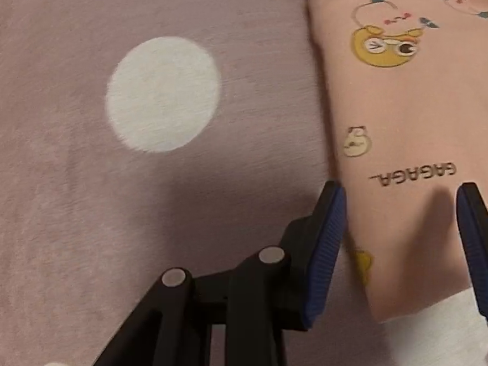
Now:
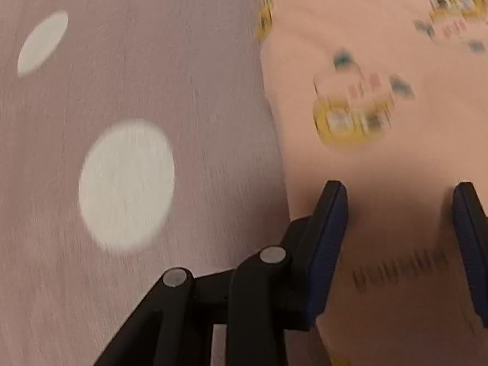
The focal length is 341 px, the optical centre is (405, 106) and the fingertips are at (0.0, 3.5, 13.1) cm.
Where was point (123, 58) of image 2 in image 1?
out of view
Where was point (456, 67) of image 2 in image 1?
[469, 28]
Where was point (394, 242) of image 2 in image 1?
[416, 150]
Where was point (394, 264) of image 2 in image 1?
[415, 168]
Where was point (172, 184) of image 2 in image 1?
[215, 94]
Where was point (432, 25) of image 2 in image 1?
out of view
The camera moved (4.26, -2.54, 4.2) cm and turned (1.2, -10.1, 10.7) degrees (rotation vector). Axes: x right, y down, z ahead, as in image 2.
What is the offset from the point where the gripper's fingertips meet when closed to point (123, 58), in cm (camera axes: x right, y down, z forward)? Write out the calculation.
Same point in image 1: out of view, so can't triangulate
Depth by eye ≈ 16.5 cm
Right of the camera ≈ -18.6 cm
Down from the camera ≈ -3.2 cm
Offset = (right, down, depth) − fingertips = (-18.6, -3.2, 16.5) − (0.0, 3.5, 13.1) = (-18.6, -6.7, 3.4) cm
If I closed now, would that point be between the fingertips? no
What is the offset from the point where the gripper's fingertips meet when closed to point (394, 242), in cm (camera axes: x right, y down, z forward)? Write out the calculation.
Same point in image 1: (416, 150)
Lens distortion: small
Without the rotation = (416, 150) rotated by (-1.2, 10.1, -10.7) degrees = (486, 150)
Disparity in x = 486 − 394 = 92 px
Pixels from centre = 486 − 405 = 81 px
Depth = (focal length × move right − pixels from centre × move ahead) / disparity = (341 × 4.26 − 81 × 4.2) / 92 = (1452.66 − 340.2) / 92 = 1112.46 / 92 = 12.1 cm
Right of the camera ≈ -0.4 cm
Down from the camera ≈ 5.1 cm
Offset = (right, down, depth) − fingertips = (-0.4, 5.1, 12.1) − (0.0, 3.5, 13.1) = (-0.4, 1.6, -1.0) cm
If I closed now, would that point be between the fingertips? maybe
